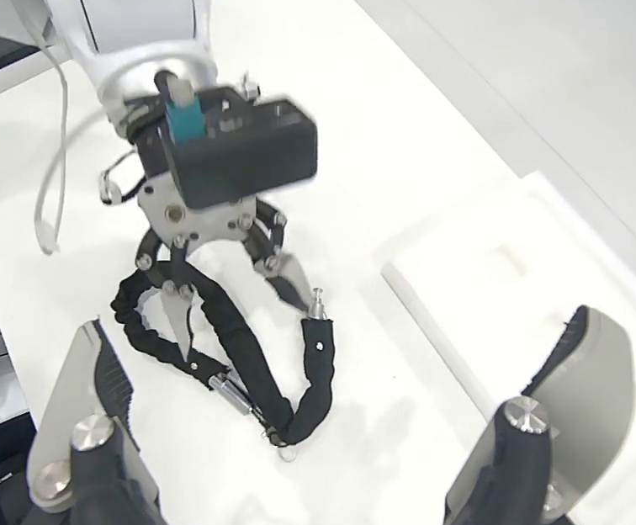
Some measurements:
<question>I need the actual distance from point [3, 225] to the silver cylinder seen at [228, 392], not the on-screen one. A rough figure will do. Spell it out.</question>
<answer>Fourteen inches.</answer>
<question>I want to know how far the white foam tray seen at [555, 290] is from the camera. A rough figure will do. Spell it out.</question>
<answer>Sixteen inches.</answer>
<question>Looking at this photo, what's the depth of point [504, 270]? A rough figure will do. Spell it out.</question>
<answer>Sixteen inches.</answer>
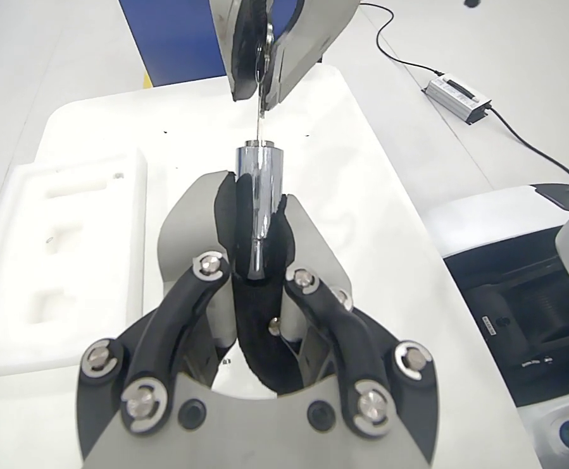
<question>I need the actual distance from the chrome lock cylinder seen at [259, 204] to point [542, 144], not the on-screen one. A rough figure will do. Spell it out.</question>
<answer>Sixty-six inches.</answer>
<question>I want to know how far point [521, 450] is from the camera. A rough figure will do. Spell it out.</question>
<answer>Twelve inches.</answer>
<question>Looking at this photo, what's the depth of the chrome lock cylinder seen at [259, 204]? A rough figure will do. Spell it out.</question>
<answer>Five inches.</answer>
